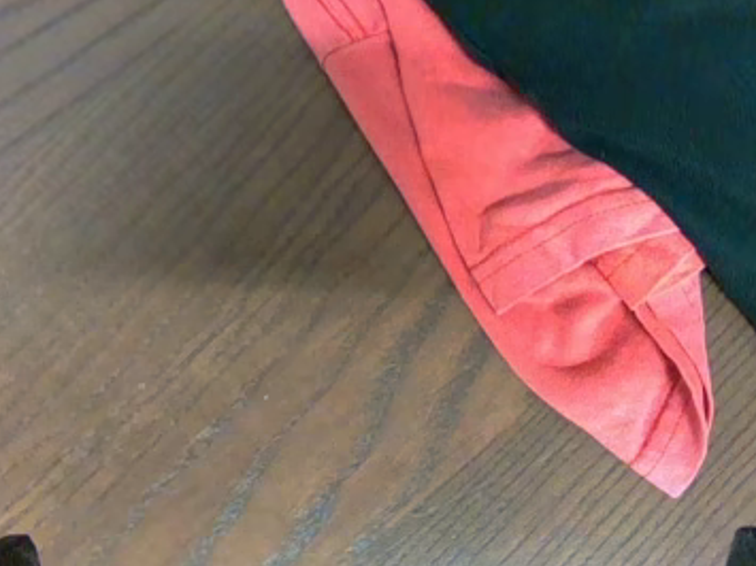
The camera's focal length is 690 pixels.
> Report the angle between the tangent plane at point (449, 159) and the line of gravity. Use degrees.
73 degrees
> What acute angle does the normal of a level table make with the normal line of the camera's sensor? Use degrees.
13 degrees
